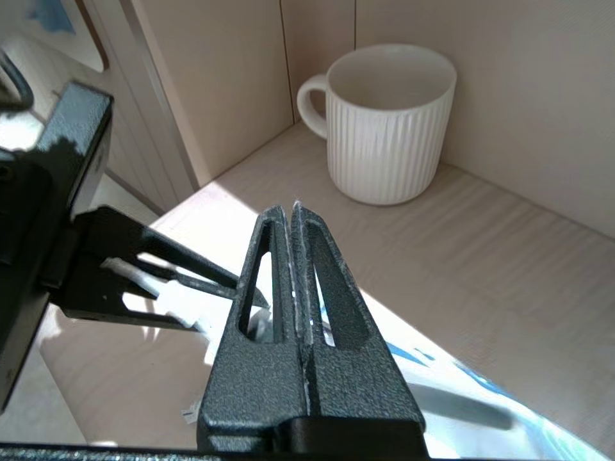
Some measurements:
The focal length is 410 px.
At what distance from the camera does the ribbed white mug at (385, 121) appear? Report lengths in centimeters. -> 27.5 cm.
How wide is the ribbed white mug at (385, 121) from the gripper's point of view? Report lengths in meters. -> 0.100 m.
